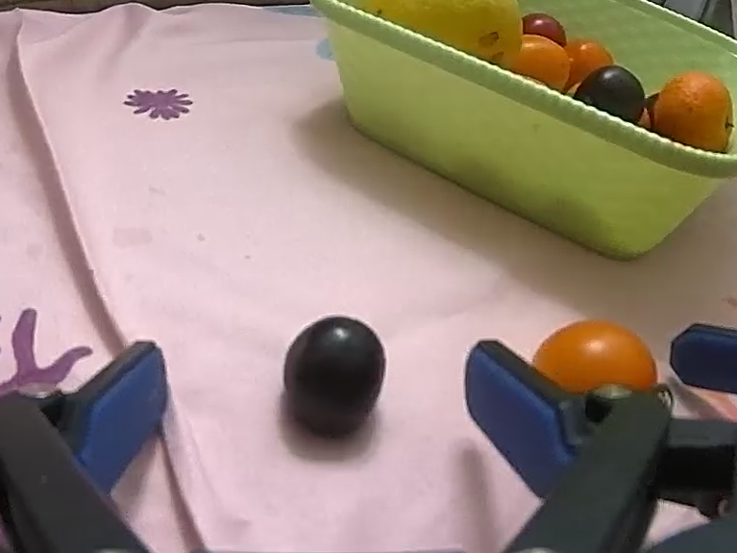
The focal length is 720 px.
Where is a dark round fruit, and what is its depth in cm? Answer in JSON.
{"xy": [333, 371], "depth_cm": 14.8}
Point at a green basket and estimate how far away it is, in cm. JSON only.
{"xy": [552, 159], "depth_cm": 21.4}
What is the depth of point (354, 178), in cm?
24.4
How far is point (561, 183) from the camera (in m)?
0.218
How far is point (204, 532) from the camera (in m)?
0.127
